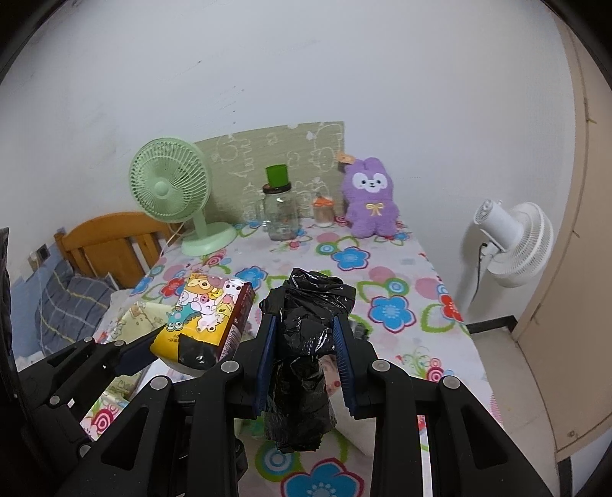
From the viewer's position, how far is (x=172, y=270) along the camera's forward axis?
0.543 meters

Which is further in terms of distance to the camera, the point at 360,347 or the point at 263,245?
the point at 263,245

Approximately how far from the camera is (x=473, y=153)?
1.794ft

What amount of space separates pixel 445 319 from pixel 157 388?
39.7 centimetres

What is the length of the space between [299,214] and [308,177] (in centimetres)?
12.0

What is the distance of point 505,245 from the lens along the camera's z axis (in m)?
0.515

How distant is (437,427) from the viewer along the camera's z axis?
0.055m

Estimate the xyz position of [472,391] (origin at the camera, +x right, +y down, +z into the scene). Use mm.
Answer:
(226, 173, 219)

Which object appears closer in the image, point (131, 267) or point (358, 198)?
point (358, 198)

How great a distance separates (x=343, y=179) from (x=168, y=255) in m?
0.559

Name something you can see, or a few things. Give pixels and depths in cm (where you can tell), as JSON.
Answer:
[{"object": "purple plush rabbit", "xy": [371, 203], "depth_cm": 54.8}, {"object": "small jar", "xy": [323, 210], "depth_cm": 61.5}, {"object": "green lid", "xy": [277, 176], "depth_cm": 52.2}, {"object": "white fan", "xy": [513, 237]}, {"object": "tissue pack", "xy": [207, 310], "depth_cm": 13.8}, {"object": "green desk fan", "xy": [172, 191], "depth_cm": 44.8}]

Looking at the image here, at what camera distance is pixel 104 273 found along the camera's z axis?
86.7 centimetres

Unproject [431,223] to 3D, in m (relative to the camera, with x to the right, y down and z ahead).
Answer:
(0.425, -0.130, 0.699)

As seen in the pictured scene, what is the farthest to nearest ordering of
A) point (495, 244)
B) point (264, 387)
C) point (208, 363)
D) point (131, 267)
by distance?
point (131, 267) > point (495, 244) > point (208, 363) > point (264, 387)

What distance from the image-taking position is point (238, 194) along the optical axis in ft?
2.257

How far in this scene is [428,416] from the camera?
62mm

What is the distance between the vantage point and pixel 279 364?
105mm

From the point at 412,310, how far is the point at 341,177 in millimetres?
438
